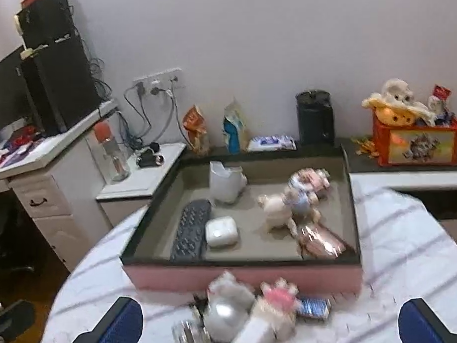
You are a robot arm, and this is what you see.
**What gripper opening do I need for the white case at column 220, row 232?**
Around 4.4 centimeters, I'd say.

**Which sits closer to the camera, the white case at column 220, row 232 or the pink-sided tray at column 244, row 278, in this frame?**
The pink-sided tray, by the look of it.

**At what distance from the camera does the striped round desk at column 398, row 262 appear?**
Somewhere near 34.1 centimeters.

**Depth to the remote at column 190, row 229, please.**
41.8 centimeters.

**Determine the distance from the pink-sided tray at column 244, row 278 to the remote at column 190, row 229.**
approx 13.6 centimeters

